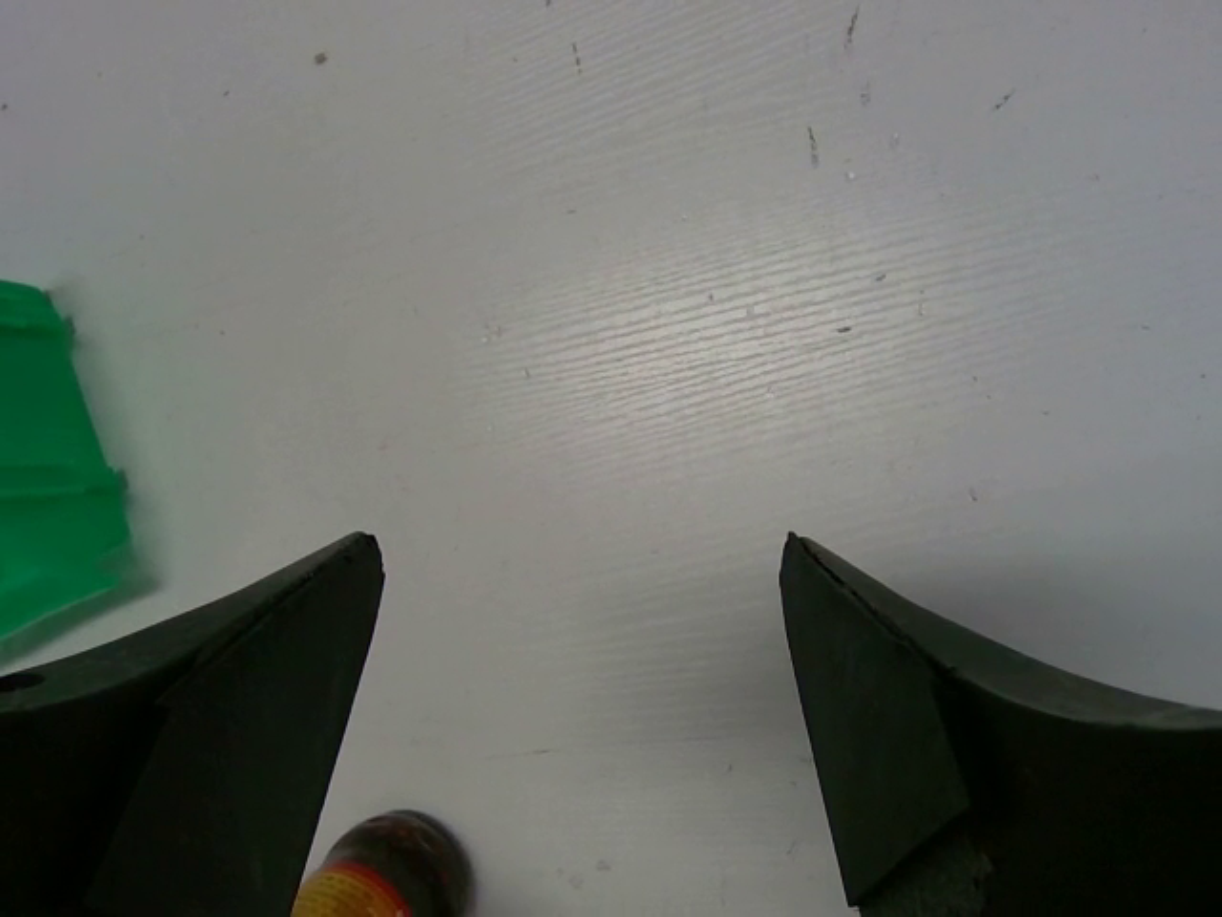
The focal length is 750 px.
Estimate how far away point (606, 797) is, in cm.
30.7
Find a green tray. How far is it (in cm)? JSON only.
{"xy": [65, 539], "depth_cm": 35.0}
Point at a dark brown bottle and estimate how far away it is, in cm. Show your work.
Pixel: (401, 864)
Edges: (323, 863), (468, 863)
Size in pixels = 468 - 323 = 145 px
Actual size ~ 6.1 cm
Distance = focal length * actual size / size in pixels = 750 * 6.1 / 145 = 31.6 cm
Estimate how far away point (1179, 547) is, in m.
0.242
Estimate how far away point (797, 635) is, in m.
0.141
